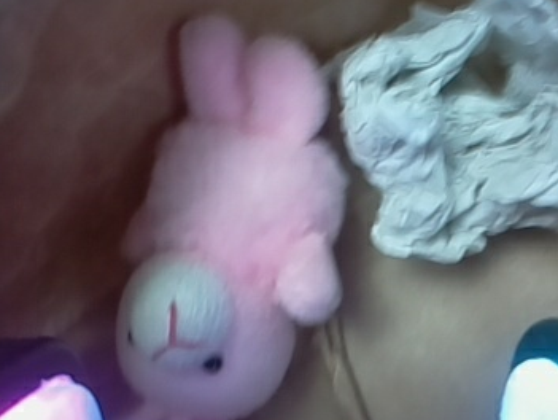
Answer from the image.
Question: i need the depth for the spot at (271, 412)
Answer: Around 12.5 cm.

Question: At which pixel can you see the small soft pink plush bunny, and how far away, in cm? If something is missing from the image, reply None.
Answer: (228, 280), 9.5 cm

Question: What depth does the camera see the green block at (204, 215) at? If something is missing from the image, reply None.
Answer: None

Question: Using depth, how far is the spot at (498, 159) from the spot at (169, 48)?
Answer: Around 6.8 cm.

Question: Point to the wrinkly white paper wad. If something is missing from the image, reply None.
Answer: (504, 137)

